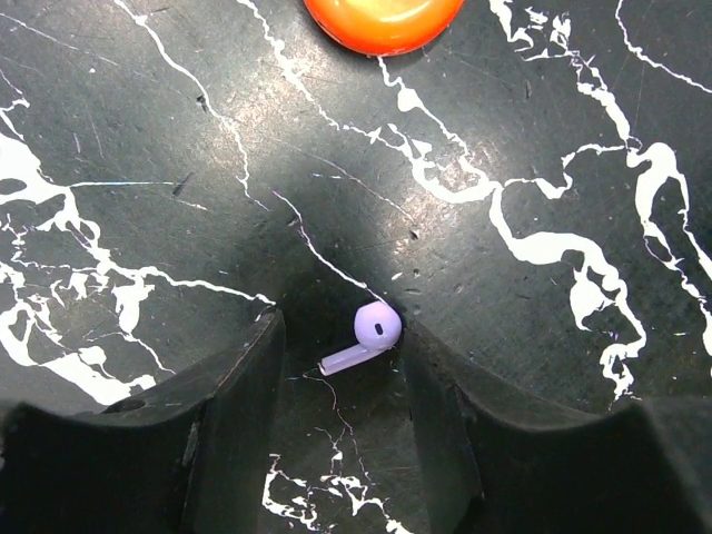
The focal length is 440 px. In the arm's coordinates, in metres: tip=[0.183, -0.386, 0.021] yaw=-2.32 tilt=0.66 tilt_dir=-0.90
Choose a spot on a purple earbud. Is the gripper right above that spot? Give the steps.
Purple earbud: pixel (376, 323)
Spot straight below the gripper: (341, 321)
Gap right in the picture ~ 0.011 m
Gap up in the picture ~ 0.002 m
Picture right, in the arm's axes = (cos(yaw), sin(yaw)) = (cos(-2.32), sin(-2.32)) = (-0.681, -0.732)
Picture up, in the arm's axes = (-sin(yaw), cos(yaw)) = (0.732, -0.681)
Move = gap right * picture right + gap up * picture up = 0.011 * (-0.681, -0.732) + 0.002 * (0.732, -0.681) = (-0.006, -0.009) m
New position = tip + move = (0.183, -0.386) + (-0.006, -0.009) = (0.177, -0.395) m
Length of the move = sqrt((-0.006)**2 + (-0.009)**2) = 0.011 m
Lined up (within 0.02 m)? 0.011 < 0.02, so yes
